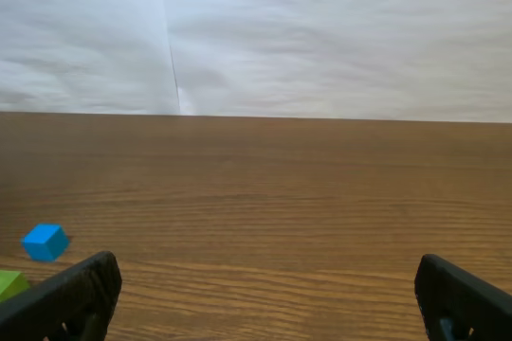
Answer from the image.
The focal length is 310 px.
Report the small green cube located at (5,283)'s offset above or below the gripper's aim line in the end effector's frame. Shift 13.5 centimeters down.
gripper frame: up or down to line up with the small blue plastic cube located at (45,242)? Shift down.
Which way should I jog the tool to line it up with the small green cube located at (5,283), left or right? Left, that's it.
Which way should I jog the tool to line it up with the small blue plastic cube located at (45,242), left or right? Left, that's it.
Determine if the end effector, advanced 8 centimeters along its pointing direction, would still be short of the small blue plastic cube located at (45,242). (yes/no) Yes
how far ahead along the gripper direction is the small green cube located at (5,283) Still 11.1 centimeters.
